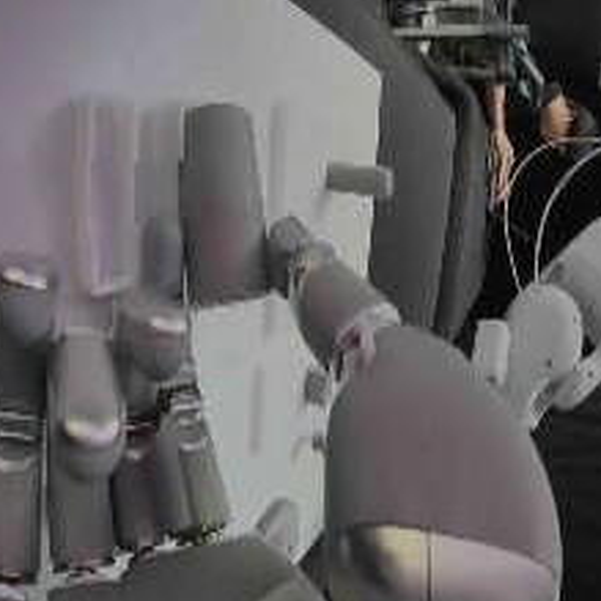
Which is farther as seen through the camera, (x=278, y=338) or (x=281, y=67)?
(x=278, y=338)

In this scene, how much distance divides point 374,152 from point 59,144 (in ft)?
0.862

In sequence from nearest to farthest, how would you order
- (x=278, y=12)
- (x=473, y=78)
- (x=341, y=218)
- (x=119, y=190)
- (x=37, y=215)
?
(x=37, y=215) < (x=119, y=190) < (x=278, y=12) < (x=341, y=218) < (x=473, y=78)

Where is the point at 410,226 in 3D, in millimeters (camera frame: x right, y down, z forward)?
(138, -74, 454)

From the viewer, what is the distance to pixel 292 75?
198mm

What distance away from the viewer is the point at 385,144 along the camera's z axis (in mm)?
343

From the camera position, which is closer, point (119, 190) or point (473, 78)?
point (119, 190)

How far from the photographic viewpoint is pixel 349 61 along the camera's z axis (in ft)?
0.843

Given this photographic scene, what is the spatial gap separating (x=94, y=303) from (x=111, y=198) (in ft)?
0.103

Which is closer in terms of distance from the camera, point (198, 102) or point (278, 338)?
point (198, 102)

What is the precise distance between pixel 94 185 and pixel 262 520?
8.52 inches

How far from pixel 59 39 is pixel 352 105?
0.213 metres

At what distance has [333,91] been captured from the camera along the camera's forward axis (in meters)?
0.239

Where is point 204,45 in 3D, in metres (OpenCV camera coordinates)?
(-0.039, -0.090, 0.143)

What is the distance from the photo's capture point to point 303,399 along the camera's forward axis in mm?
268

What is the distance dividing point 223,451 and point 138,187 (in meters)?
0.126

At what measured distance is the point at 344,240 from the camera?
28.0 cm

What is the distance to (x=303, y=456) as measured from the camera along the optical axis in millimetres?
290

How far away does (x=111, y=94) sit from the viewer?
4.41 inches

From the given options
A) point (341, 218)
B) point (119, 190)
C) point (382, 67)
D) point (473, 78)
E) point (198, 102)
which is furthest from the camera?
point (473, 78)

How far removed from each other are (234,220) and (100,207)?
0.161ft

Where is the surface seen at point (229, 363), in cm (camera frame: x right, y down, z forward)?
(-3.7, 2.7, 18.9)

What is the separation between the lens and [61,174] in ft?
0.335
